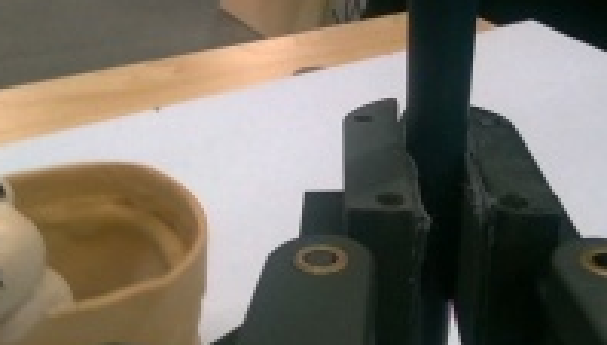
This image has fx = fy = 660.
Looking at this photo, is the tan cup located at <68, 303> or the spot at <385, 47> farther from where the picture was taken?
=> The spot at <385, 47>.
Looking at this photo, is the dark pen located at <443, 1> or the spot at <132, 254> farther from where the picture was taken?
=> The spot at <132, 254>.
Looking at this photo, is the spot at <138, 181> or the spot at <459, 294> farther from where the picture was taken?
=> The spot at <138, 181>.
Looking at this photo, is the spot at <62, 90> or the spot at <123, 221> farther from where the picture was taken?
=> The spot at <62, 90>.
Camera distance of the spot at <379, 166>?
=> 3.5 inches.
